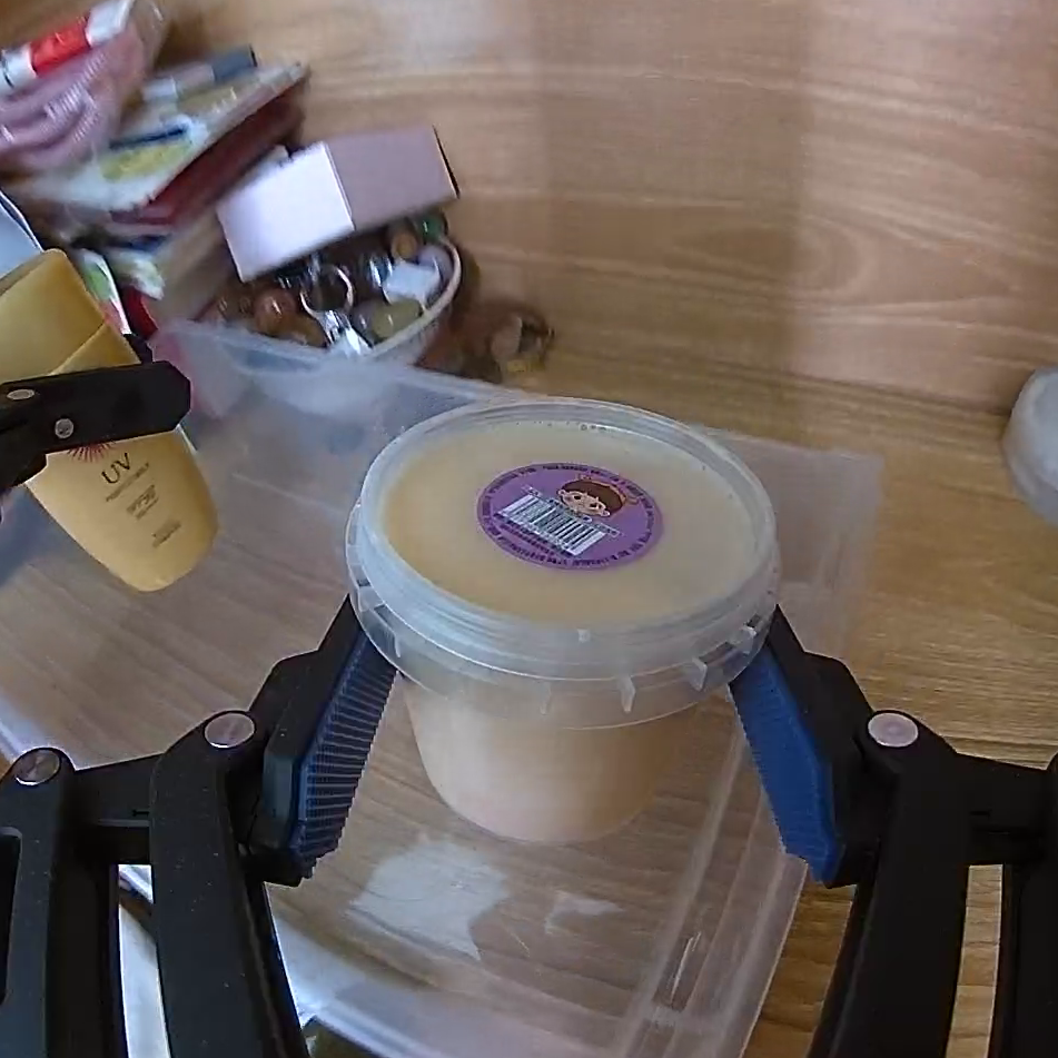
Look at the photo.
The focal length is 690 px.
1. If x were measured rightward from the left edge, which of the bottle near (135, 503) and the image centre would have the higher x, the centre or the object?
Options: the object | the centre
the centre
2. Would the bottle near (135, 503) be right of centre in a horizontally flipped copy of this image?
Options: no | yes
yes
